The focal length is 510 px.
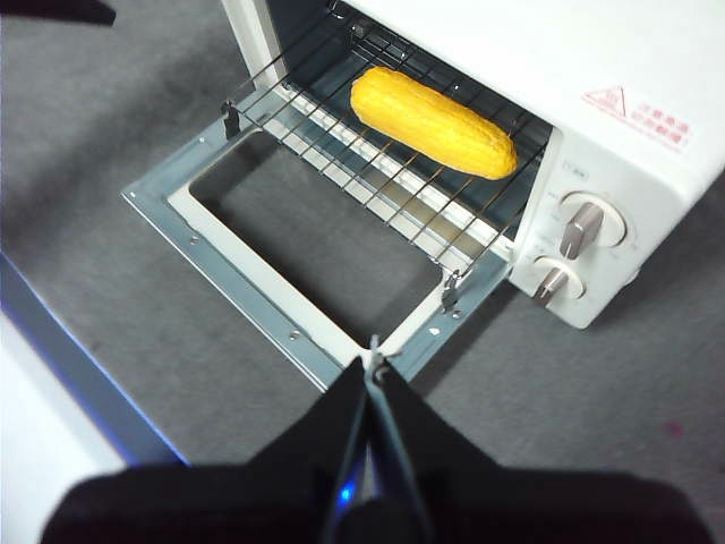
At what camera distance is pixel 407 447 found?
8.5 centimetres

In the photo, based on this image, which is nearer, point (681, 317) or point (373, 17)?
point (373, 17)

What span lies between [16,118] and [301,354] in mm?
435

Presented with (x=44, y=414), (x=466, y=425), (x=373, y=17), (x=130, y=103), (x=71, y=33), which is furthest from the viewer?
(x=71, y=33)

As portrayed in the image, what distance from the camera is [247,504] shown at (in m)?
0.053

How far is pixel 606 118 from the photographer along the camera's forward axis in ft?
0.780

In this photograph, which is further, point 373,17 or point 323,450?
point 373,17

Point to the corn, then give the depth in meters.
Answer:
(431, 119), 0.356 meters

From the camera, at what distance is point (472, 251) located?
1.321 ft

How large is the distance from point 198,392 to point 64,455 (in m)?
0.110

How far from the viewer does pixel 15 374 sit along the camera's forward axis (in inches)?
16.87

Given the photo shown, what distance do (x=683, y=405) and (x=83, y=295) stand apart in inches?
19.52

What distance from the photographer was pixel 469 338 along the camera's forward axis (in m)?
0.411

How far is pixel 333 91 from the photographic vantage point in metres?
0.504

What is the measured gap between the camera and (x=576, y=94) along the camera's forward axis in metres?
0.246

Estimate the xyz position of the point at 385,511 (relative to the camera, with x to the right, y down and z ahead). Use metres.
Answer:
(0.002, 0.033, 0.070)

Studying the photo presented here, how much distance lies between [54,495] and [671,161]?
1.502ft

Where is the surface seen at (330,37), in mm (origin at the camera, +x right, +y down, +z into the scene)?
(-39, -220, 484)
